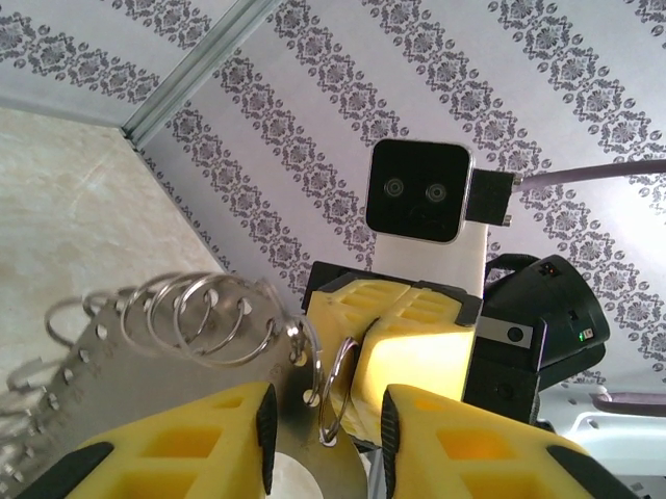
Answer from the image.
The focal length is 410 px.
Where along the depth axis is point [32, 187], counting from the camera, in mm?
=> Close to 459 mm.
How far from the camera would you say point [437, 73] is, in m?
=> 0.645 m, roughly.
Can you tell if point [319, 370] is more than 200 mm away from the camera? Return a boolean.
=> false
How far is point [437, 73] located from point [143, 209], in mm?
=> It comes to 502 mm.
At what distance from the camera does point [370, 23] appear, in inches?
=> Close to 25.9 in.
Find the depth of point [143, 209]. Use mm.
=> Close to 606 mm.
